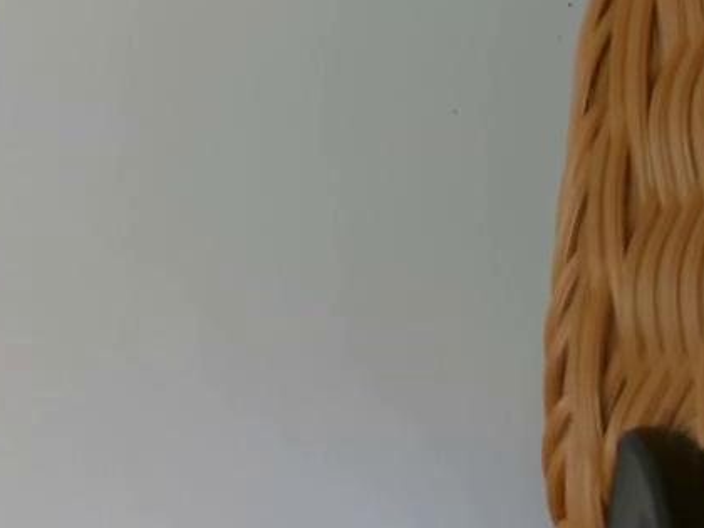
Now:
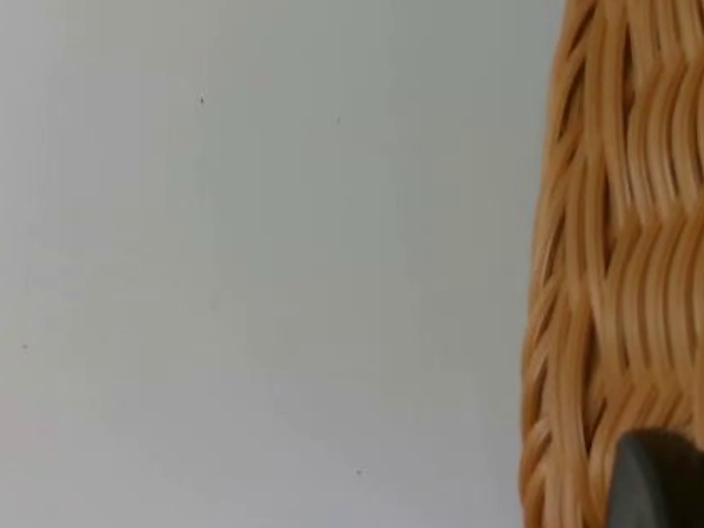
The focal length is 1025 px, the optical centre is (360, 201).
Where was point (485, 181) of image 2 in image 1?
[400, 51]
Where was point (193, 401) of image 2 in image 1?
[93, 283]
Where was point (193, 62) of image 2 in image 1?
out of view
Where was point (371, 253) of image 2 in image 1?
[280, 127]
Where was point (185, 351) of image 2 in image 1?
[82, 231]
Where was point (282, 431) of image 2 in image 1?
[190, 312]
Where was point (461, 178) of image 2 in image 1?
[375, 47]
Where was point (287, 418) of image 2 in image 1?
[195, 299]
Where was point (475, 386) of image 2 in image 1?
[391, 262]
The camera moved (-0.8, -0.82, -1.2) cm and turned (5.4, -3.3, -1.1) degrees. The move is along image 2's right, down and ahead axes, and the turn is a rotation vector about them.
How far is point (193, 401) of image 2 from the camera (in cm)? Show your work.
Same point in image 1: (93, 283)
Lens distortion: small
Corrected for the turn = (93, 283) rotated by (-5.4, 3.3, 1.1) degrees = (150, 375)
Shift in x = 150 - 193 = -43 px
Pixels from centre = 150 - 360 = -210 px
Depth = (focal length · move right - pixels from centre · move ahead) / shift = (1025 · (-0.8) - (-210) · (-1.2)) / (-43) = (-820 - 252) / (-43) = -1072 / (-43) = 24.9 cm
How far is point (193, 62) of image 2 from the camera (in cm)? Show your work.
Same point in image 1: out of view, so can't triangulate
Depth by eye ≈ 26.0 cm
